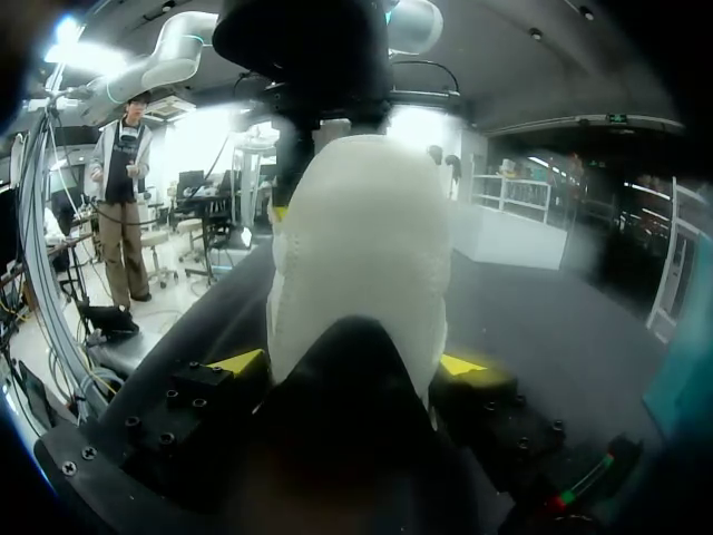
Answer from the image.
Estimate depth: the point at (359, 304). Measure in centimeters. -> 7.1 cm
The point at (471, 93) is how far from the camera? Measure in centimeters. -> 328.8 cm
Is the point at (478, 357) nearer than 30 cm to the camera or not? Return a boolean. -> True
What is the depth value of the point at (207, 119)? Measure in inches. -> 133.5 in
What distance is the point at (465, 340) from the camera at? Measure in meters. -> 0.168 m
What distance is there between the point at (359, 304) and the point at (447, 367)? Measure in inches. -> 2.1 in
